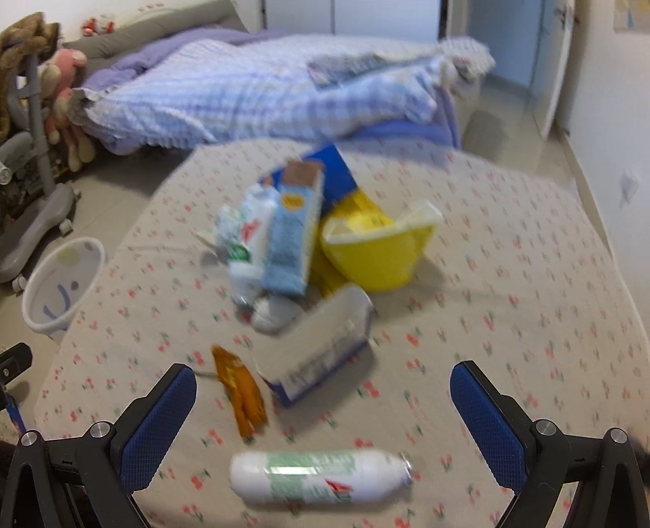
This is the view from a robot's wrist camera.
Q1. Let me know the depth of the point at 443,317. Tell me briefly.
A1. Close to 27.0 cm.

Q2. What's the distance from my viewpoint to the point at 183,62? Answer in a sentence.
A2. It's roughly 100.2 cm from the lens.

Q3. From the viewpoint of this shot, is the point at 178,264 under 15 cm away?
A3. no

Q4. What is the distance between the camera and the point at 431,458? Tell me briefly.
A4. Roughly 18.5 cm.

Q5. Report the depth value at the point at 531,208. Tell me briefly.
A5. Depth: 39.5 cm.

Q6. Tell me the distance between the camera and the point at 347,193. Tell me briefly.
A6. About 29.9 cm from the camera.

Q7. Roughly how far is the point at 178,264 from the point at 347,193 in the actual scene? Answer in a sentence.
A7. I'd say 20.6 cm.

